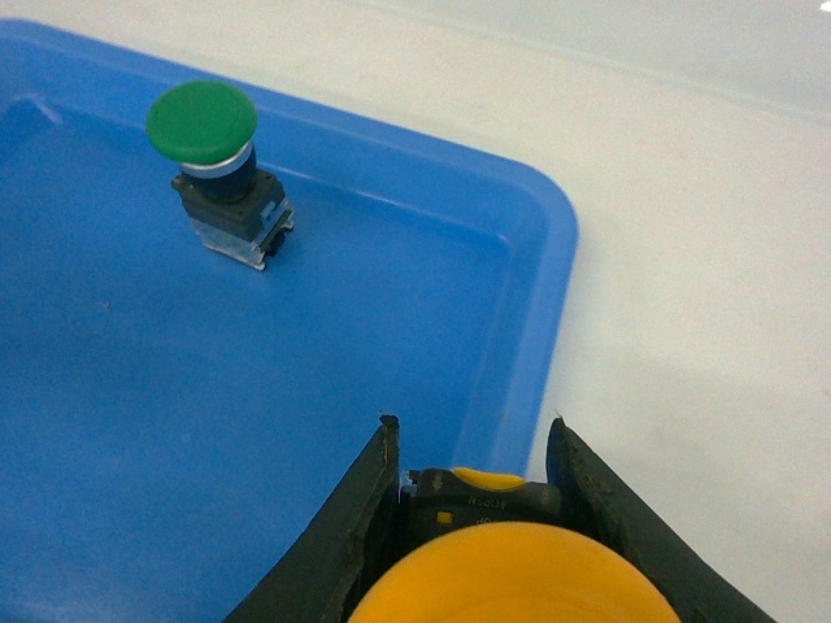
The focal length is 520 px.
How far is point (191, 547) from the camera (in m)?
0.190
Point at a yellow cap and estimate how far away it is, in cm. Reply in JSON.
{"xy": [509, 571], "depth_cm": 6.2}
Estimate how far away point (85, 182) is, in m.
0.263
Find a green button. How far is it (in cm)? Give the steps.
Location: (200, 122)
Opposite edges: (147, 122), (256, 122)
Apparent size = 256 − 147 = 109 px
Actual size ≈ 3.8 cm
Depth = focal length × actual size / apparent size = 520 × 3.8 / 109 = 18.1 cm
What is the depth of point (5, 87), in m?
0.276
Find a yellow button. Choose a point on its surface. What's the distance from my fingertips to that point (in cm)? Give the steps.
Where the fingertips would meet: at (472, 441), depth ≈ 10.1 cm
Yellow button: at (488, 480), depth ≈ 9.0 cm
Forward = object depth − fingertip depth = 9.0 − 10.1 = -1.1 cm
Right of the fingertips ≈ 0.2 cm
Down from the fingertips ≈ 0.4 cm
Total distance = √(forward² + right² + down²) = √((-1.1)² + 0.2² + 0.4²) = 1.2 cm
